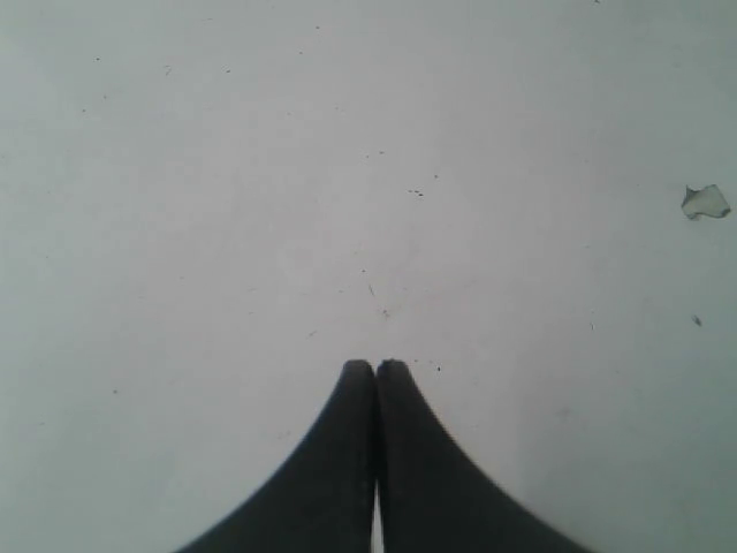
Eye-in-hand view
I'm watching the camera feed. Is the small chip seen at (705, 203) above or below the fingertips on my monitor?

In the photo, the small chip seen at (705, 203) is above the fingertips.

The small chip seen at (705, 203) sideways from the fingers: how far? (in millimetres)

That's 162 millimetres to the right.

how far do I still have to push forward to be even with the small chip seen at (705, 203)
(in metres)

The small chip seen at (705, 203) is 0.167 metres ahead.

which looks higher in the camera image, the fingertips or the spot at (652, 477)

In the camera image, the fingertips appear higher than the spot at (652, 477).

